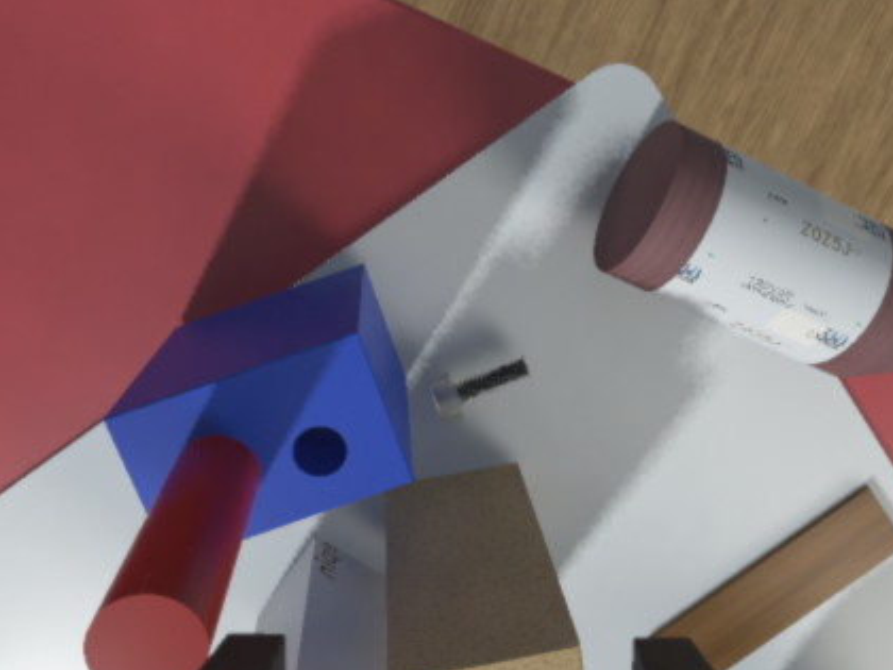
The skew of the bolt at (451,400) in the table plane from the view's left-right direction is 22°.
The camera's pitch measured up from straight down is 18°.
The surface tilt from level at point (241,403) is 0°.
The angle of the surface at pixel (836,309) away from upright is 79°.
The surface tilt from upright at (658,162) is 0°.
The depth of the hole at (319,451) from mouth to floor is 18 millimetres.
